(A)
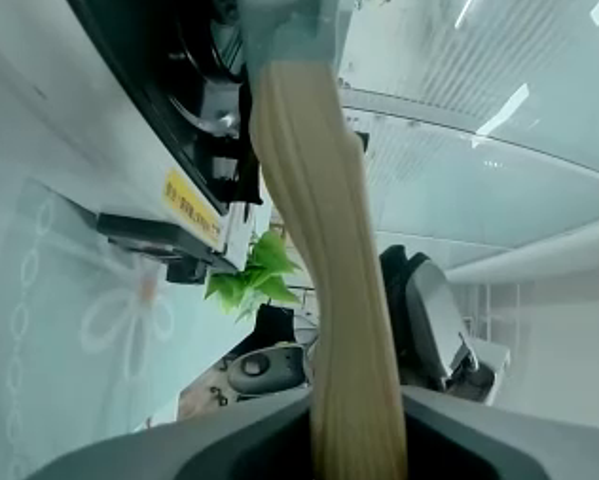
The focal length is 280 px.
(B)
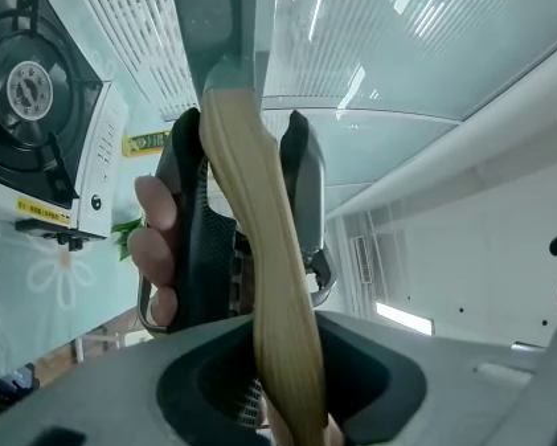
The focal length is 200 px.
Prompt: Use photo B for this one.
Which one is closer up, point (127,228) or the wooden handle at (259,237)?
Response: wooden handle at (259,237)

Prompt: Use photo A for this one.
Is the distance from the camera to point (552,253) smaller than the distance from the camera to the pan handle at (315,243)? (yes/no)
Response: No

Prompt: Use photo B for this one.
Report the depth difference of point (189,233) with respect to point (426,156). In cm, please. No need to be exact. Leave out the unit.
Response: -117

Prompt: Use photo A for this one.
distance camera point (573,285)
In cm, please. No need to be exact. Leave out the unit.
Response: 190

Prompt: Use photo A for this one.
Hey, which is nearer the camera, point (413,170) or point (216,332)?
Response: point (216,332)

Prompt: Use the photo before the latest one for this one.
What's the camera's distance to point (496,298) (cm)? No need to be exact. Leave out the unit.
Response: 297

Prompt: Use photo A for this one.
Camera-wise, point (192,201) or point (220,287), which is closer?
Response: point (192,201)

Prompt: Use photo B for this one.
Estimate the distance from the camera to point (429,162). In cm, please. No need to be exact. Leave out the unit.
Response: 138

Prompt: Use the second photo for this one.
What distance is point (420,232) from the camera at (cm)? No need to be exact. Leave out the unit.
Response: 248

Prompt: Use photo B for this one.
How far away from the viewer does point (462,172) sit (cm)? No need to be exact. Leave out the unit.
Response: 173

